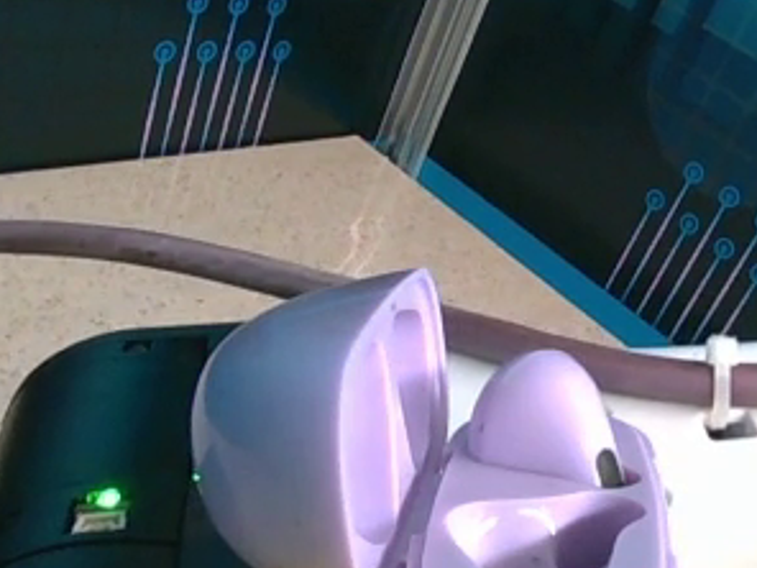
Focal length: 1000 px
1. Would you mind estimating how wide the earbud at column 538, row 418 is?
1.2 centimeters
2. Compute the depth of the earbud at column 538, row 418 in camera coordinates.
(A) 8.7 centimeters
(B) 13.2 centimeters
A
